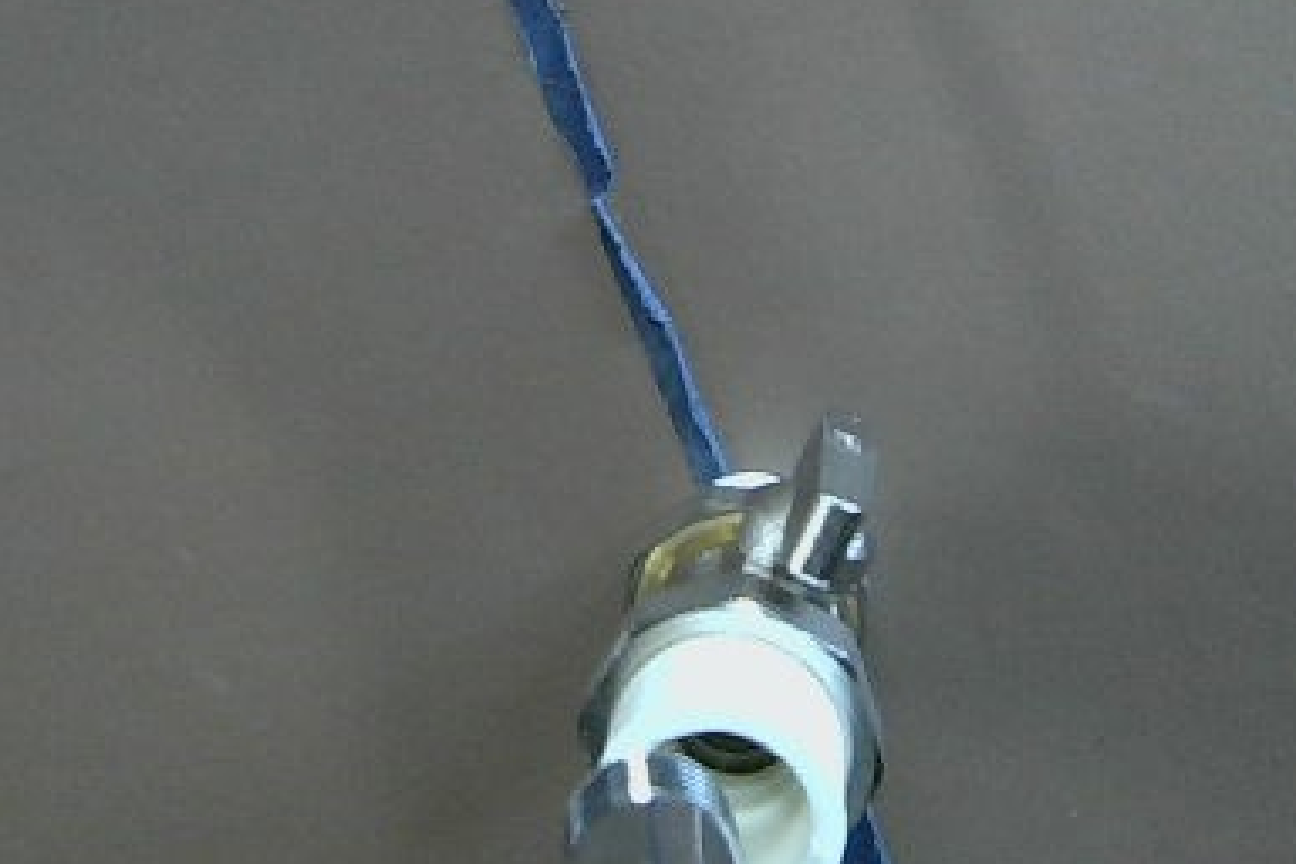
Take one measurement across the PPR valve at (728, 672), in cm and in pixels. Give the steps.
Actual size: about 3.6 cm
Edges: (601, 674), (864, 670)
Apparent size = sqrt((864 - 601)^2 + (674 - 670)^2) = 263 px
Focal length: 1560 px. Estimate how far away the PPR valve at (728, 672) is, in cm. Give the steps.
Distance from the camera = focal length * actual size / apparent size = 1560 * 3.6 / 263 = 21.4 cm
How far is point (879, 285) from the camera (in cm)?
28.2
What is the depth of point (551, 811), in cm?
31.0
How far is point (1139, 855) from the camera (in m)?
0.286
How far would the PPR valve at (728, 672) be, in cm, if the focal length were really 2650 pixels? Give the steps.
Distance from the camera = focal length * actual size / apparent size = 2650 * 3.6 / 263 = 36.3 cm
